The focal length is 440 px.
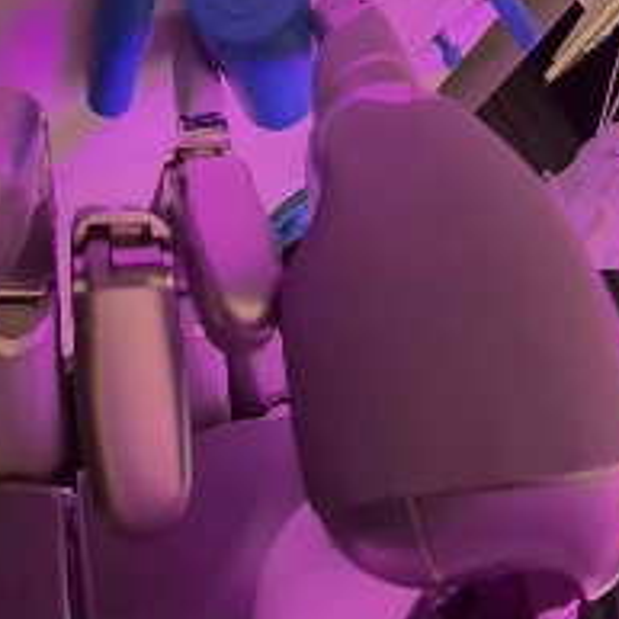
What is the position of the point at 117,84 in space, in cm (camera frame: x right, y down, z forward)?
(-5.0, -4.4, 9.7)

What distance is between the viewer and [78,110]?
11.7 cm

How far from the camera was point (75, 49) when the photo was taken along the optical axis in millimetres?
96

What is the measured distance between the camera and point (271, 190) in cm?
30.0

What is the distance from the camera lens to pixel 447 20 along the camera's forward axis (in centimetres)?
23.2

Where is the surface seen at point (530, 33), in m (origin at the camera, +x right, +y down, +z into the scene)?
(0.141, -0.129, 0.223)

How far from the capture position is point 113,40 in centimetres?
8.5

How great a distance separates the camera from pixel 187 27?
0.117 meters

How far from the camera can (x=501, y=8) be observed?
0.229 meters

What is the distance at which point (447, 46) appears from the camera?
24.2 cm

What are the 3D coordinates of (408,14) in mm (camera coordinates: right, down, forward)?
(47, -105, 172)

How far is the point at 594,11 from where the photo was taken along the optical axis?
117.3cm
